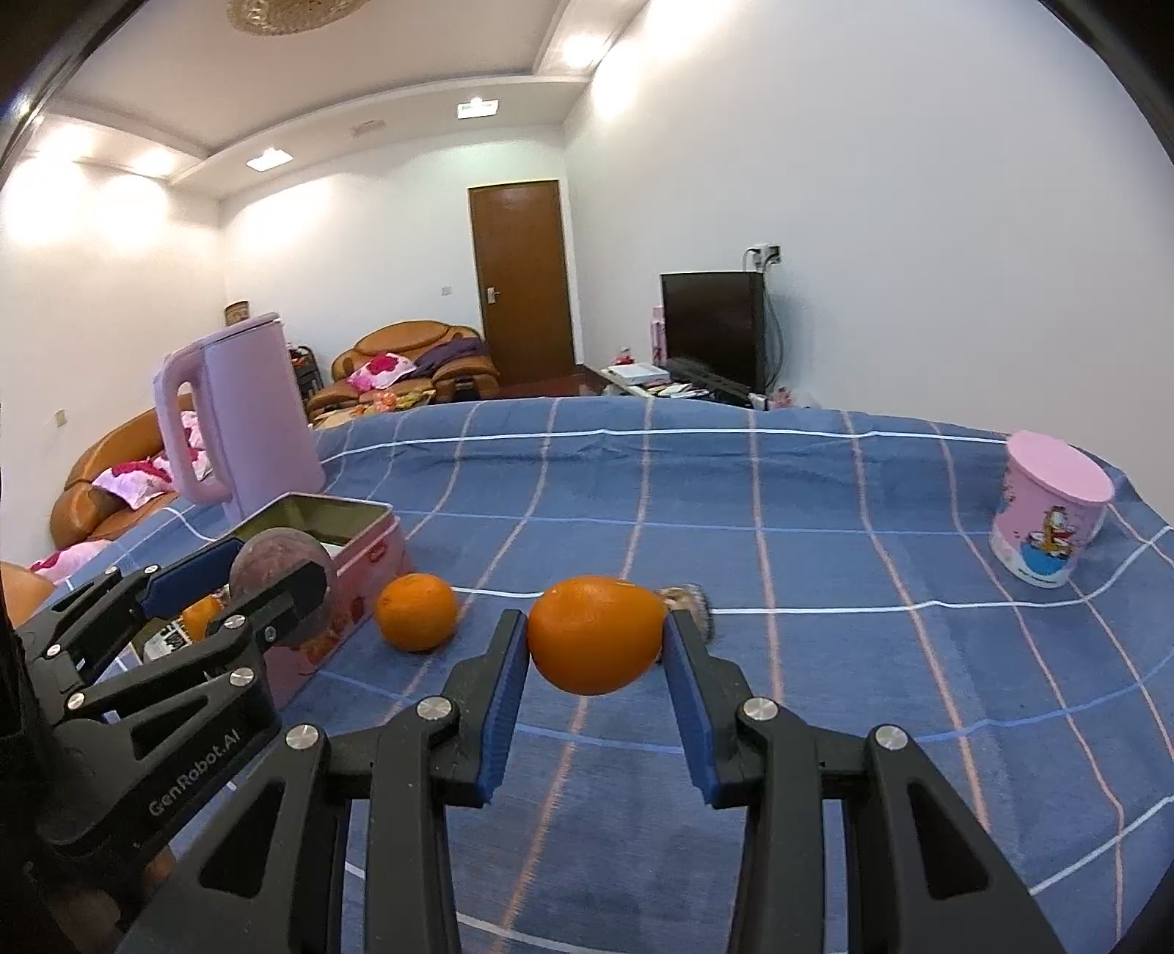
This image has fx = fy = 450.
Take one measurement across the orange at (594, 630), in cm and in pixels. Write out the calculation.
Real span ~ 3.2 cm
Edges: (584, 694), (604, 577)
Span in the image = sqrt((604 - 584)**2 + (694 - 577)**2) = 119 px
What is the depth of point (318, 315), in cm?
337.7
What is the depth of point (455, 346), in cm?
331.7
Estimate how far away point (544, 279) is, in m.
3.920
